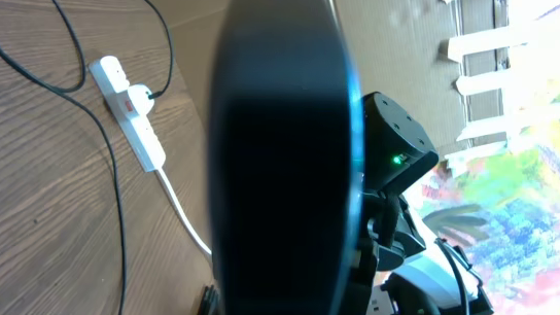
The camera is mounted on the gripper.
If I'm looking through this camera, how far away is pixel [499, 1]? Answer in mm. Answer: About 868 millimeters.
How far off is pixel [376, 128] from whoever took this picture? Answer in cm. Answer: About 22.4 centimeters.
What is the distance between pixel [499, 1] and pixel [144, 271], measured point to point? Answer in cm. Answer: About 102.8 centimeters.
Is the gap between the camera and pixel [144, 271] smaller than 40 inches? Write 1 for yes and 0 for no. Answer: 1
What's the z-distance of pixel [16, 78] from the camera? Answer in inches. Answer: About 15.1 inches.
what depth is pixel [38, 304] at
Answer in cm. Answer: About 33.1 centimeters.
